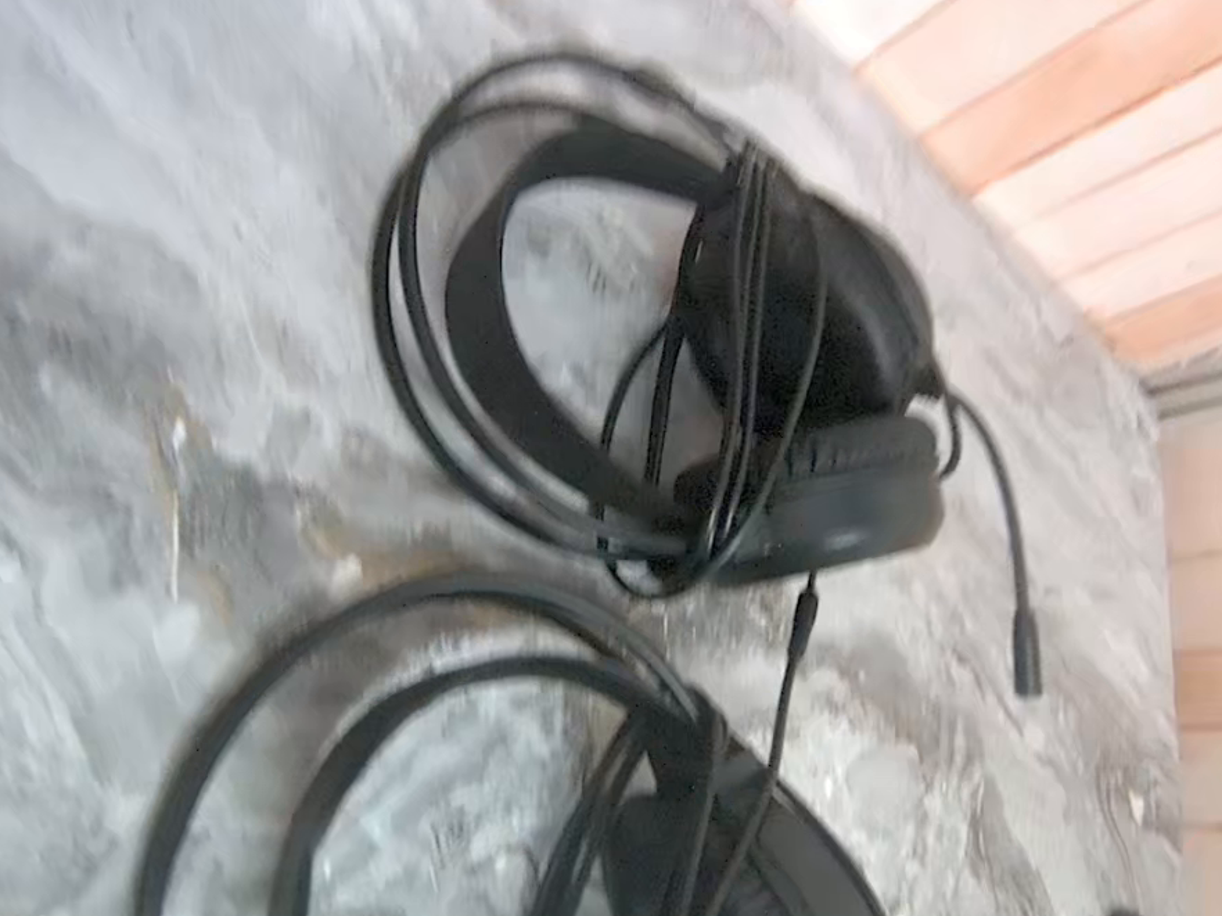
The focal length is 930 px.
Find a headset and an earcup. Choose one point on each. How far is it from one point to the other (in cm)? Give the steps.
Headset: pixel (804, 331), depth ≈ 33.0 cm
Earcup: pixel (859, 505), depth ≈ 31.9 cm
Offset in the image plane ≈ 5.9 cm
Depth offset = 33.0 − 31.9 = 1.1 cm
Distance = √(offset in the image plane² + depth offset²) = √(5.9² + 1.1²) = 6.0 cm
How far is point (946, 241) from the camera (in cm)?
59.1
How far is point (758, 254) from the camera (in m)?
0.342
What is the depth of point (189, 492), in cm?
26.5
